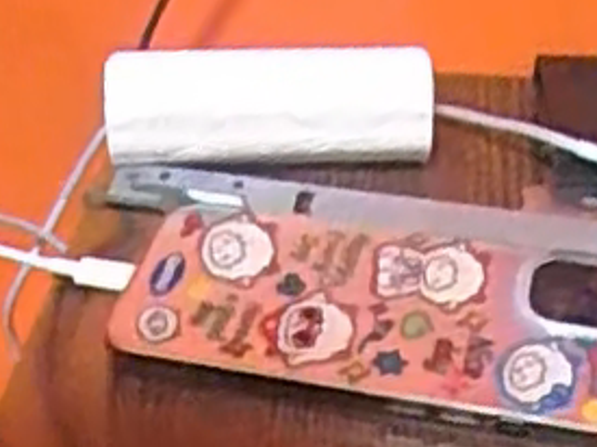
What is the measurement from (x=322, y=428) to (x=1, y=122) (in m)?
0.286

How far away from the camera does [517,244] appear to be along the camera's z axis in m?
0.379

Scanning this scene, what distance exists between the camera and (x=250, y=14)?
458 millimetres

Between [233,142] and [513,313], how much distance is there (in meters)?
0.108

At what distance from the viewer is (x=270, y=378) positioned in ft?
1.115

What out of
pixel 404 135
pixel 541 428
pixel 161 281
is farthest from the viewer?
pixel 404 135

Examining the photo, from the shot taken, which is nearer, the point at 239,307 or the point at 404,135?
the point at 239,307

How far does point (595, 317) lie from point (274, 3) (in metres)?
0.176

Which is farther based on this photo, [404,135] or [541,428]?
[404,135]

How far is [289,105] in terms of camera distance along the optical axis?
1.316ft

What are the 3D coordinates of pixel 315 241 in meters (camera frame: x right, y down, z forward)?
(0.005, 0.005, 0.375)

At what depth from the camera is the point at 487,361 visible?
13.21 inches

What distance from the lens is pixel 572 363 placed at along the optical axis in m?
0.338

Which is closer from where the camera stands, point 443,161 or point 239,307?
point 239,307

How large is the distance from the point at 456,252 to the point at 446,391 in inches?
2.15

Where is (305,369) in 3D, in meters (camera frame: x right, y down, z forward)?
(0.002, 0.038, 0.337)

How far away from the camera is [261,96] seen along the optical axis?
15.77 inches

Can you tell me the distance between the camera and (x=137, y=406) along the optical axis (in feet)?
1.131

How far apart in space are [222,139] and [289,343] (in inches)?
3.38

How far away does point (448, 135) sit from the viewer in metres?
0.432

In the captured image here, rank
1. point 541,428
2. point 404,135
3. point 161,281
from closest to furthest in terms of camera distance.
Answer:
point 541,428 → point 161,281 → point 404,135

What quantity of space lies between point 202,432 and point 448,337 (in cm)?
7.0

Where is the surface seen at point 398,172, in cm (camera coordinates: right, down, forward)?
(3.2, -1.6, 41.6)
